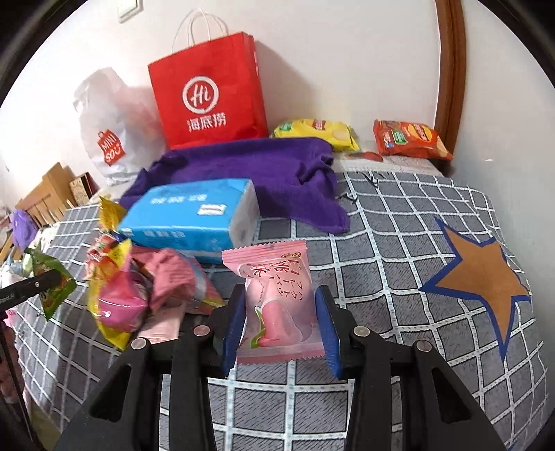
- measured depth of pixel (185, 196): 8.4in.
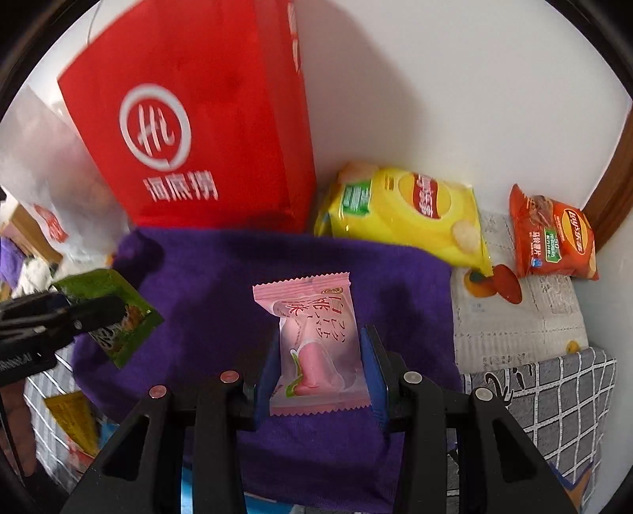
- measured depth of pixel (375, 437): 5.5in.
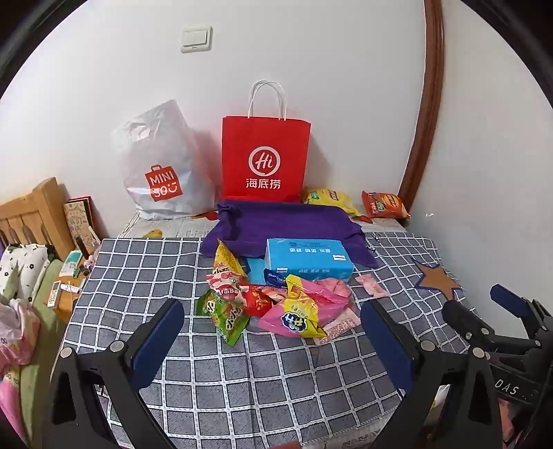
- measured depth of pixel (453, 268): 20.3in.
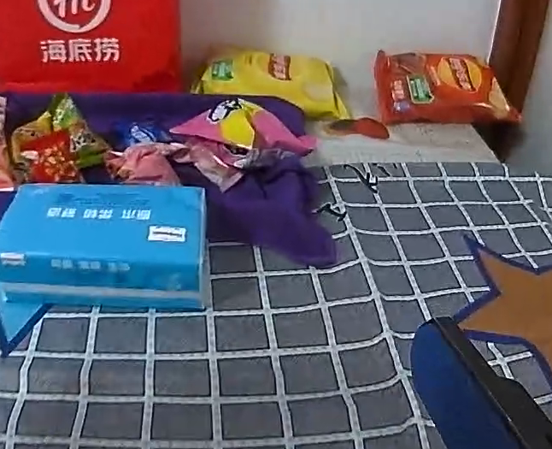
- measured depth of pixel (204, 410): 12.7in.
